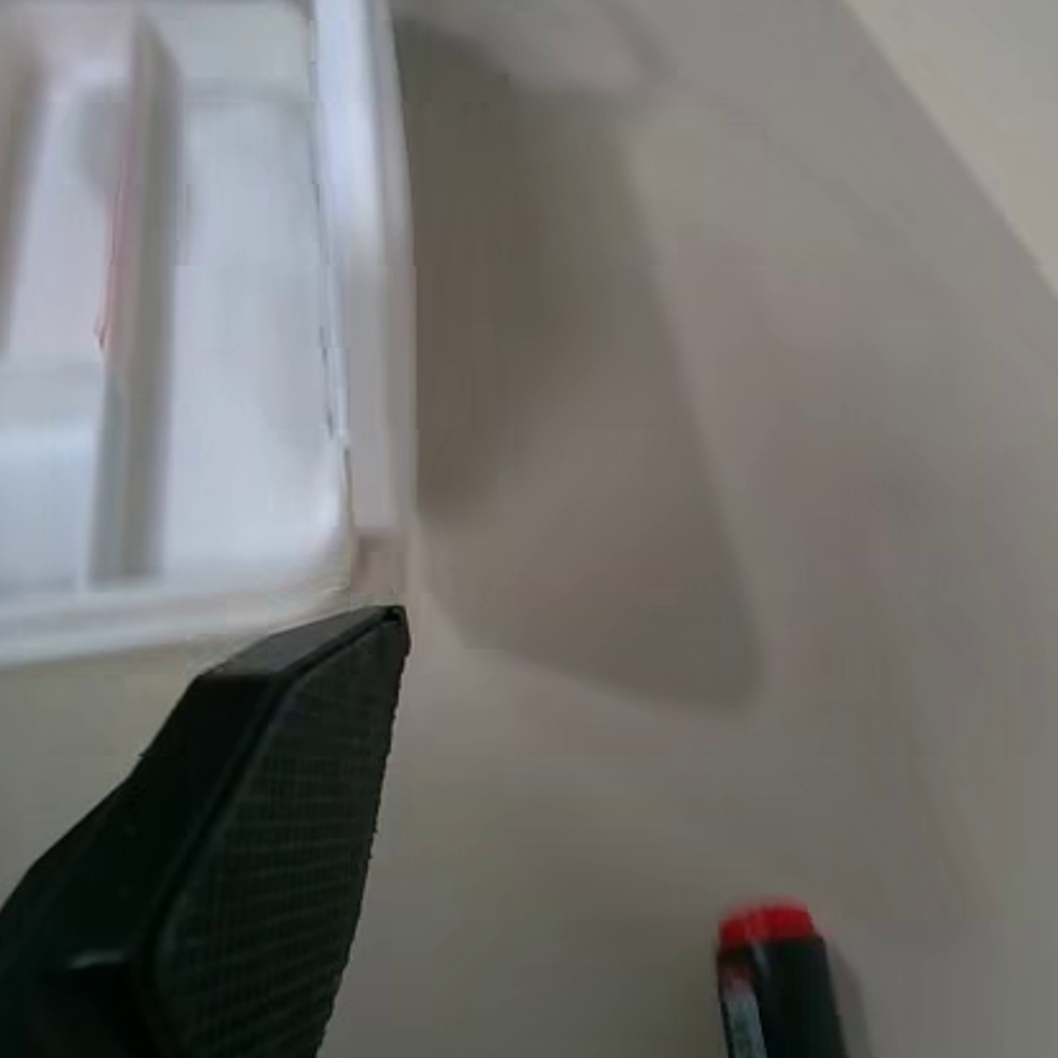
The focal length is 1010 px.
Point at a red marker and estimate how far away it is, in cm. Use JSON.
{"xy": [783, 1026], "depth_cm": 15.3}
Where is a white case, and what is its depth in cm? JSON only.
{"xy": [146, 443], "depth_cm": 21.3}
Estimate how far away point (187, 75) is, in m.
0.285
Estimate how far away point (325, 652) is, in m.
0.084
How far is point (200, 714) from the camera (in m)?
0.071
